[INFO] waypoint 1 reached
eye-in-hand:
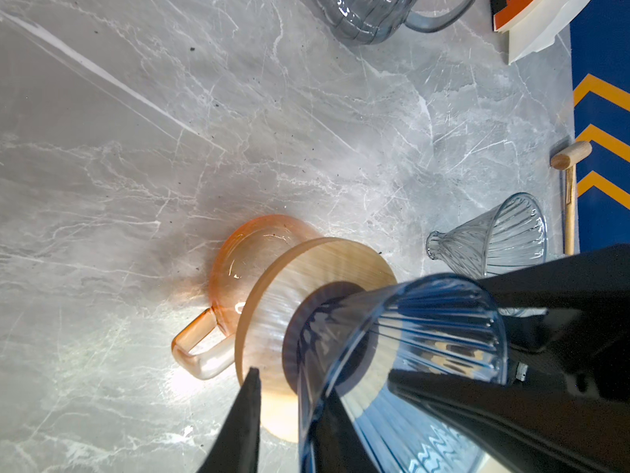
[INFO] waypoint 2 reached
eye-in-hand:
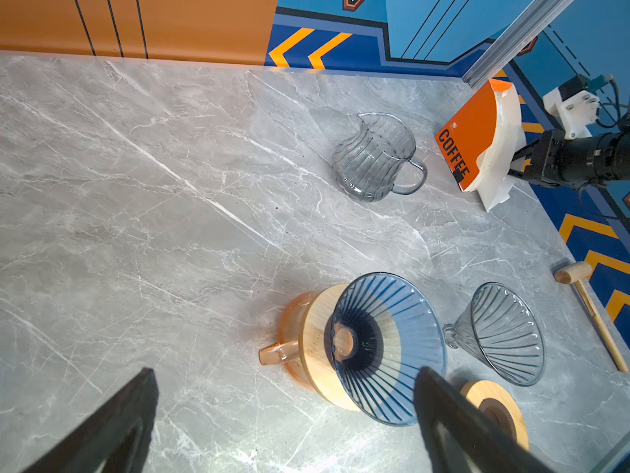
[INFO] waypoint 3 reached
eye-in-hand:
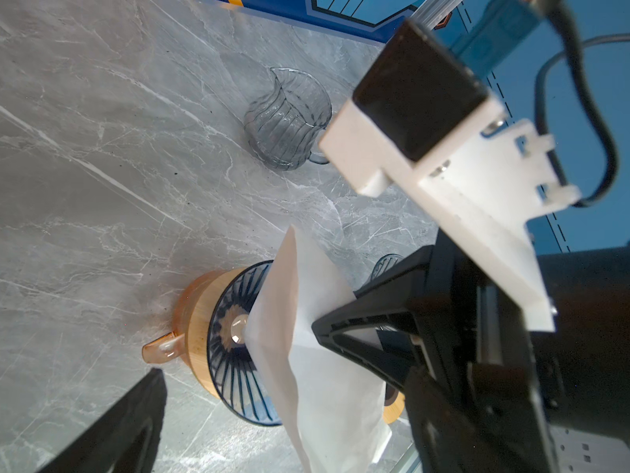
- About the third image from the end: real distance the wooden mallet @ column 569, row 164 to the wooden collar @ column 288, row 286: 54 cm
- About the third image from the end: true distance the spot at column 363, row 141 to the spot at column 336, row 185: 5 cm
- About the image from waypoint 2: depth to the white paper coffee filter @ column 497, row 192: 51 cm
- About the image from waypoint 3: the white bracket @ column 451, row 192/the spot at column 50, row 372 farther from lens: the spot at column 50, row 372
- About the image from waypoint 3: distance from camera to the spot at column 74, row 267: 23 cm
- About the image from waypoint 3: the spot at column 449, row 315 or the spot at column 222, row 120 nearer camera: the spot at column 449, row 315
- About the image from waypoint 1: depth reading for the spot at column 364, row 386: 14 cm
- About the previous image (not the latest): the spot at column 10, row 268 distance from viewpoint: 23 cm
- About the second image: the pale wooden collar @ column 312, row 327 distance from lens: 23 cm
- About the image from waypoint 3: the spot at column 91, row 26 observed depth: 28 cm
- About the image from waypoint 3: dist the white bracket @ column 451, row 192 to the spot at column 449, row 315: 4 cm
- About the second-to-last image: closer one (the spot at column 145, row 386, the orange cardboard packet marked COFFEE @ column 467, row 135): the spot at column 145, row 386
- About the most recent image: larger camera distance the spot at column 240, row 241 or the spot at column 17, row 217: the spot at column 240, row 241
